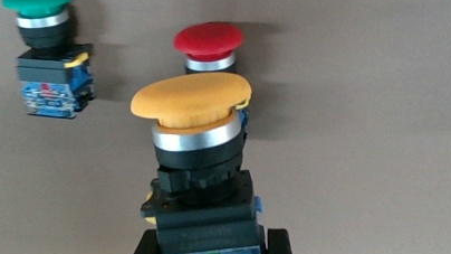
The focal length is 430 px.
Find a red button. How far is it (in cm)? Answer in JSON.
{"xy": [208, 41], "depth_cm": 23.8}
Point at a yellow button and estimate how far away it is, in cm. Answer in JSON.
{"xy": [198, 100], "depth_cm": 14.4}
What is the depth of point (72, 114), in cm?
27.3
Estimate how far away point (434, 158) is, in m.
0.271
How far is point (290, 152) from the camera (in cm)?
28.7
